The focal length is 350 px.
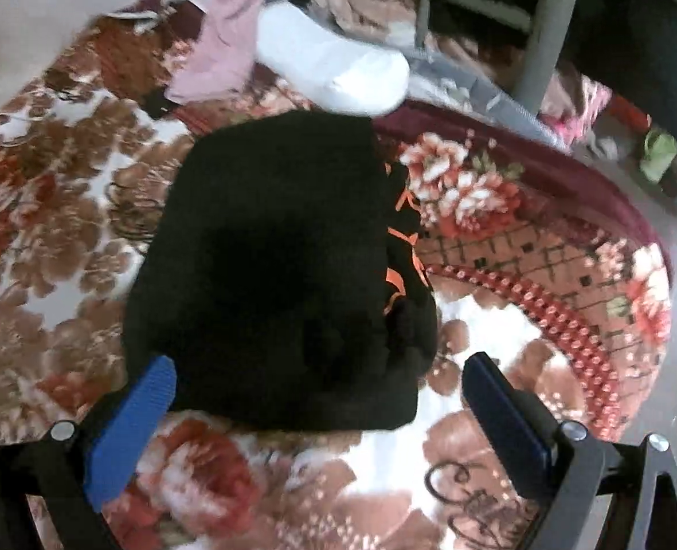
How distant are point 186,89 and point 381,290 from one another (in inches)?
22.26

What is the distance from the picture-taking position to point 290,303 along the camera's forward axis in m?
0.263

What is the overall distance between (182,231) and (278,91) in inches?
14.18

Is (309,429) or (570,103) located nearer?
(309,429)

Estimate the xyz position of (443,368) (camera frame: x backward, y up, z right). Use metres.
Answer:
(-0.312, -0.088, 0.099)

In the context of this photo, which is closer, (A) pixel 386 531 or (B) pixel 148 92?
(A) pixel 386 531

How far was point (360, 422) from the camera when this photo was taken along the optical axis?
0.274 meters

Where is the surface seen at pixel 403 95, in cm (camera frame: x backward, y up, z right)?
(-47.2, 26.7, 10.0)

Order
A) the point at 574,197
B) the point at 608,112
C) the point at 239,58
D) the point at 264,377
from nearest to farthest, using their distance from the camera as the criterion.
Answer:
1. the point at 264,377
2. the point at 574,197
3. the point at 239,58
4. the point at 608,112

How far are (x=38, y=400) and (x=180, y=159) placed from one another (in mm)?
418

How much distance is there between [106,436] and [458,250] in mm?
363

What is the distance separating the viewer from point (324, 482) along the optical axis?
0.902 ft

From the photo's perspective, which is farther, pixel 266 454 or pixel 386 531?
pixel 266 454

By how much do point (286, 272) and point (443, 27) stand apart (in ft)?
1.634

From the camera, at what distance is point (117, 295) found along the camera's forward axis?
0.383m

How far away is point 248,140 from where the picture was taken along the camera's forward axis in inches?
13.01

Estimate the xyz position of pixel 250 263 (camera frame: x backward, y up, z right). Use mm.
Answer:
(-275, 9, -70)

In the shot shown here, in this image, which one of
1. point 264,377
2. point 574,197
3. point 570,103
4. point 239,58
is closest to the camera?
point 264,377

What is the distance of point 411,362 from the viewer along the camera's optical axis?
250mm

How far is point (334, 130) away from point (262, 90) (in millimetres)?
301

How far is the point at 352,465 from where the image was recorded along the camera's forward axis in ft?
0.926

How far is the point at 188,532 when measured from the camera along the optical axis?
9.68 inches

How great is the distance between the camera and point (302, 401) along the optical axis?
250 millimetres
